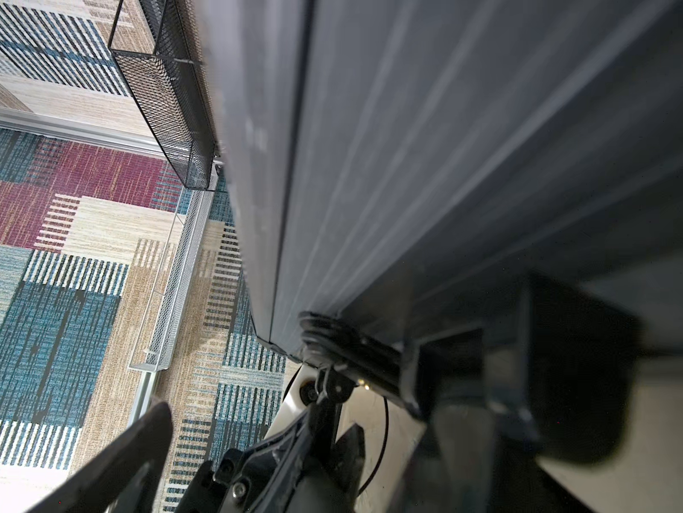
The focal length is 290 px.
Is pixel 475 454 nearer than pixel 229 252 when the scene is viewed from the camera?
Yes

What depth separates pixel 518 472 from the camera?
0.175 ft

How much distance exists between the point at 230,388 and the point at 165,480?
7.85 inches

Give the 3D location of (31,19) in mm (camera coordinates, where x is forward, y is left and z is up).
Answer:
(426, 516, 367)

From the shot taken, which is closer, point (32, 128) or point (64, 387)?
point (64, 387)

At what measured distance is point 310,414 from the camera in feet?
0.403

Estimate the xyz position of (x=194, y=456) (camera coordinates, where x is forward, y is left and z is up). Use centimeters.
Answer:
(58.5, 31.3, -39.5)

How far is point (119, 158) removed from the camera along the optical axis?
27.38 inches

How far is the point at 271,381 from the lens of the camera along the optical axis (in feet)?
2.162

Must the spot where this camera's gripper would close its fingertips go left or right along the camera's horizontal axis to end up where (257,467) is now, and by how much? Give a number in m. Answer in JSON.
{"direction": "left", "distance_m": 0.035}

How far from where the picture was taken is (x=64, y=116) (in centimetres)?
63.7

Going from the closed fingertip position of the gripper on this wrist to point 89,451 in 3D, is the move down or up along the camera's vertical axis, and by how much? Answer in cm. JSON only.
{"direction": "down", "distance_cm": 31.8}

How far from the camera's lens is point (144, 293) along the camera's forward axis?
0.633m

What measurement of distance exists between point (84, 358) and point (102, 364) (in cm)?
4.1

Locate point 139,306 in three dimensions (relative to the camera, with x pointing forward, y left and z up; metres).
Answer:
(0.623, 0.469, -0.107)

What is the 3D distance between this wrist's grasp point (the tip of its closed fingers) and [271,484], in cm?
4.3

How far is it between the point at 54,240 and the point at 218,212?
375mm

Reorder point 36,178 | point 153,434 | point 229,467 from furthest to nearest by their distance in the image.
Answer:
point 36,178 → point 229,467 → point 153,434

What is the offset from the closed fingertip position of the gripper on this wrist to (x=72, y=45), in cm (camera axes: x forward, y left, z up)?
(37.1, 47.3, 40.3)

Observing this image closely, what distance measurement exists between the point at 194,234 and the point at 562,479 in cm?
71.4

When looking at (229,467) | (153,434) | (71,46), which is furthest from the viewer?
(71,46)

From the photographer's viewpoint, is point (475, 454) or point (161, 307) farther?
point (161, 307)

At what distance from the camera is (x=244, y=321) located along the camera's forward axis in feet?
2.217

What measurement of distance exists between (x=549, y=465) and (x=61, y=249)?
35.06 inches

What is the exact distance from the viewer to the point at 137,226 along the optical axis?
665mm

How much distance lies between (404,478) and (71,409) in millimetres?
790

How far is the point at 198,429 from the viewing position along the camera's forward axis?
0.599m
